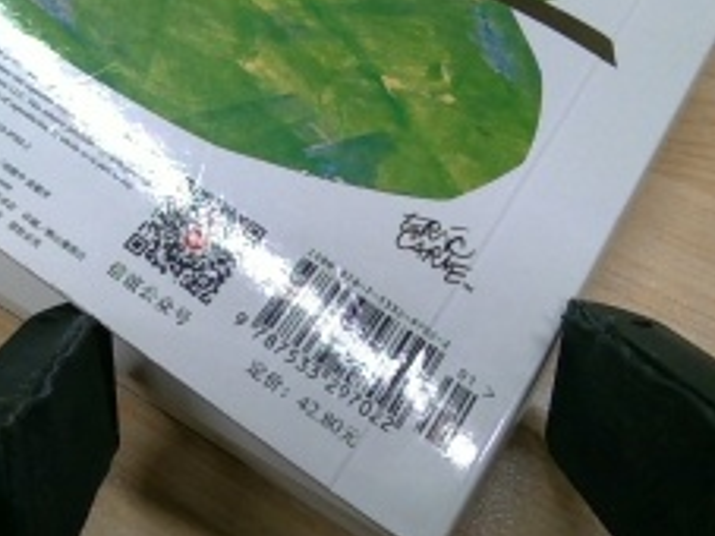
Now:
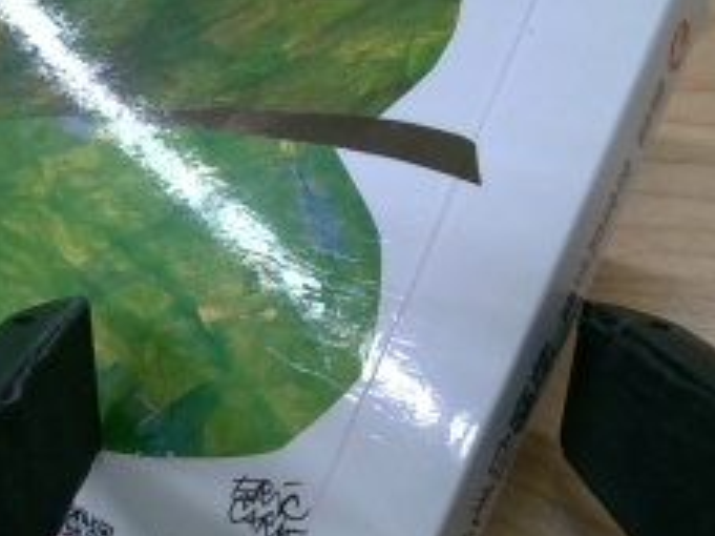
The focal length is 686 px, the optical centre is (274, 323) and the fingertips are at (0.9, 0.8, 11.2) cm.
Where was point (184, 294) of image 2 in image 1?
[369, 62]
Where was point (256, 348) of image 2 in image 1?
[434, 119]
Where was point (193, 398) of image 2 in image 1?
[369, 141]
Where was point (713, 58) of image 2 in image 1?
out of view
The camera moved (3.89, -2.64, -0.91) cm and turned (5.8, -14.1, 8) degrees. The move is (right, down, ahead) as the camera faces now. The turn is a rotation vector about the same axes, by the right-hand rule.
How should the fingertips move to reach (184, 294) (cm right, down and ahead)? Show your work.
Match in image 1: (369, 62)
Lens distortion: small
Corrected for the turn = (369, 62) rotated by (-5.8, 14.1, -8) degrees = (509, 103)
Parallax in x = 509 - 184 = 325 px
Pixels from centre = 509 - 274 = 235 px
Depth = (focal length × move right - pixels from centre × move ahead) / parallax = (686 × 3.89 - 235 × (-0.91)) / 325 = (2668.54 - (-213.85)) / 325 = 2882.39 / 325 = 8.9 cm
Right of the camera = (x - centre x) × depth / focal length = (184 - 274) × 8.9 / 686 = -1.2 cm
Down from the camera = (y - centre y) × depth / focal length = (294 - 323) × 8.9 / 686 = -0.4 cm
From the fingertips = (right, down, depth) - fingertips = (-1.2, -0.4, 8.9) - (0.9, 0.8, 11.2) = (-2.1, -1.2, -2.3) cm
Between the fingers? no
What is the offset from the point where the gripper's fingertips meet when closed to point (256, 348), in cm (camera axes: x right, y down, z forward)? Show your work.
Match in image 1: (434, 119)
Lens distortion: small
Corrected for the turn = (434, 119) rotated by (-5.8, 14.1, -8) degrees = (591, 145)
Parallax in x = 591 - 256 = 335 px
Pixels from centre = 591 - 274 = 317 px
Depth = (focal length × move right - pixels from centre × move ahead) / parallax = (686 × 3.89 - 317 × (-0.91)) / 335 = (2668.54 - (-288.47)) / 335 = 2957.01 / 335 = 8.8 cm
Right of the camera = (x - centre x) × depth / focal length = (256 - 274) × 8.8 / 686 = -0.2 cm
Down from the camera = (y - centre y) × depth / focal length = (348 - 323) × 8.8 / 686 = 0.3 cm
From the fingertips = (right, down, depth) - fingertips = (-0.2, 0.3, 8.8) - (0.9, 0.8, 11.2) = (-1.1, -0.5, -2.4) cm
Between the fingers? maybe
